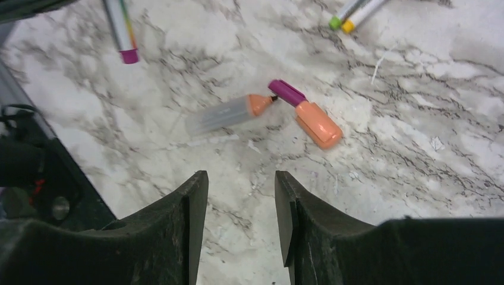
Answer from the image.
<question>How does the purple cap seen at (279, 86) compare with the pen seen at (114, 15) in distance from the camera? Answer farther or closer.</question>
<answer>farther</answer>
<question>To avoid a collision with the pen seen at (114, 15), should the gripper sidestep left or right?</question>
<answer>right</answer>
<question>Direction to move the purple cap seen at (279, 86) so it's aligned with the gripper (right/left, image frame)?</question>
<answer>left</answer>
